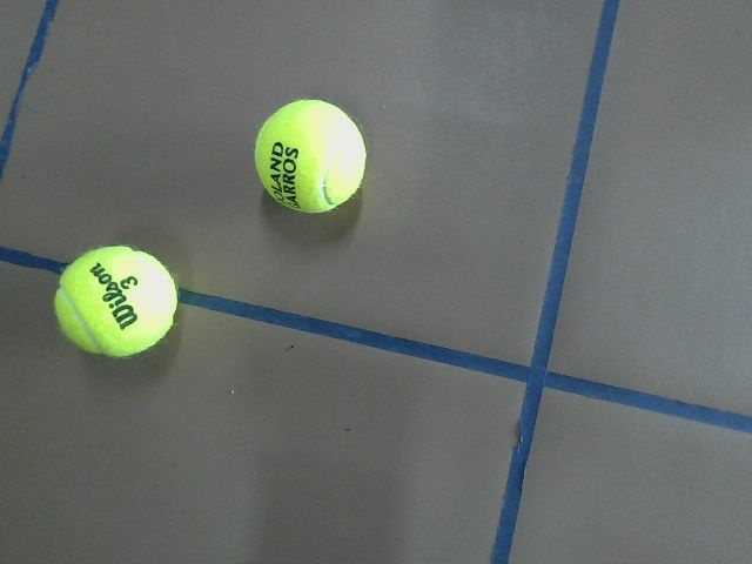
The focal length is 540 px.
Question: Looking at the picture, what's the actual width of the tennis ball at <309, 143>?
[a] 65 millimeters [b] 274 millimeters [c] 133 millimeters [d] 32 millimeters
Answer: [a] 65 millimeters

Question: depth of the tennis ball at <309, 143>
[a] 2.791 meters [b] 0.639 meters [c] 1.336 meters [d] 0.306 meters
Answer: [d] 0.306 meters

